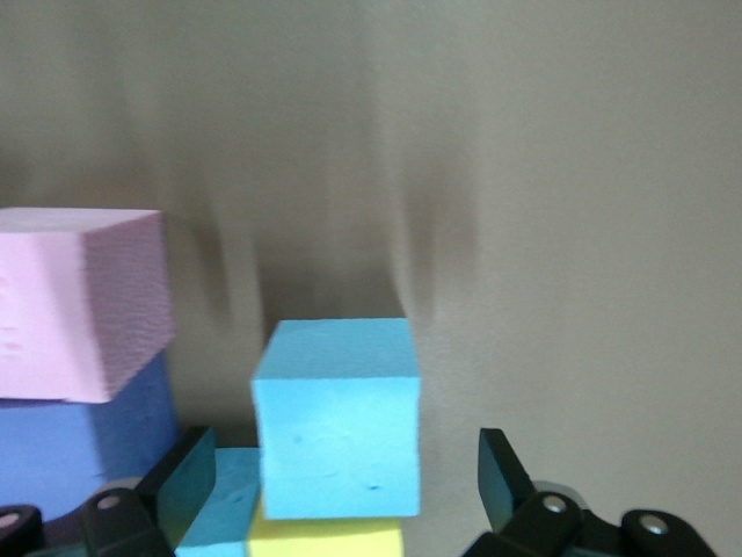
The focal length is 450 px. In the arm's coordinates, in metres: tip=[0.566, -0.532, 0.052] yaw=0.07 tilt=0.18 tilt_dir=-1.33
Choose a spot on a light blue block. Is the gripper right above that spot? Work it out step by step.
Light blue block: pixel (220, 528)
Where the gripper would land: (346, 453)
Gap right in the picture ≈ -0.052 m
Gap up in the picture ≈ -0.035 m
Picture right, in the arm's axes = (cos(yaw), sin(yaw)) = (cos(0.07), sin(0.07)) = (0.998, 0.070)
Picture up, in the arm's axes = (-sin(yaw), cos(yaw)) = (-0.070, 0.998)
Move = gap right × picture right + gap up × picture up = -0.052 × (0.998, 0.070) + (-0.035) × (-0.070, 0.998) = (-0.049, -0.039) m
Target = tip + move = (0.566, -0.532) + (-0.049, -0.039) = (0.517, -0.571) m
Distance to move = √((-0.049)² + (-0.039)²) = 0.063 m
Lined up (within 0.02 m)? 0.063 ≥ 0.02, so no
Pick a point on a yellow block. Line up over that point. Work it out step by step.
Yellow block: pixel (359, 536)
Where the gripper would land: (346, 453)
Gap right in the picture ≈ 0.004 m
Gap up in the picture ≈ -0.030 m
Picture right, in the arm's axes = (cos(yaw), sin(yaw)) = (cos(0.07), sin(0.07)) = (0.998, 0.070)
Picture up, in the arm's axes = (-sin(yaw), cos(yaw)) = (-0.070, 0.998)
Move = gap right × picture right + gap up × picture up = 0.004 × (0.998, 0.070) + (-0.030) × (-0.070, 0.998) = (0.006, -0.030) m
Target = tip + move = (0.566, -0.532) + (0.006, -0.030) = (0.572, -0.562) m
Distance to move = √(0.006² + (-0.030)²) = 0.031 m
Already lined up (within 0.02 m)? 0.031 ≥ 0.02, so no
